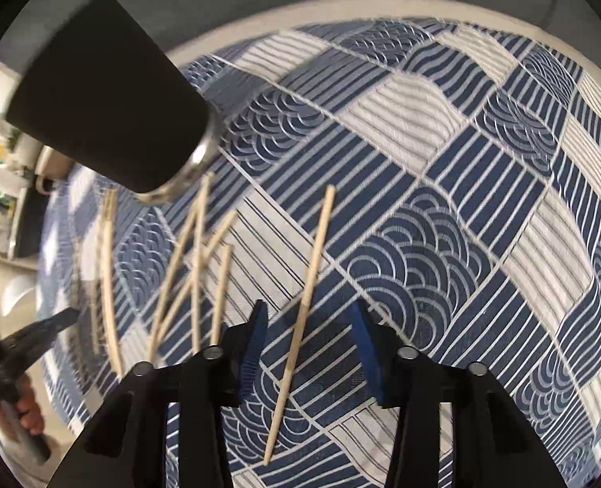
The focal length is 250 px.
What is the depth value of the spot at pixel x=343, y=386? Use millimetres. Approximately 129 millimetres.
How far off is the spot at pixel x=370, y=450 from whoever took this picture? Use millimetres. That's 114 millimetres.
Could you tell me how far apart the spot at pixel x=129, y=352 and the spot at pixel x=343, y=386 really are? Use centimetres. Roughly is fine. My estimate is 19 centimetres.
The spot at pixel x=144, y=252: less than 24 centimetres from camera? yes
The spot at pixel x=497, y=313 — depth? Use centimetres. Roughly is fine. About 11 centimetres from the camera.
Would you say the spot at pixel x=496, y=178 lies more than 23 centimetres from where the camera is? no
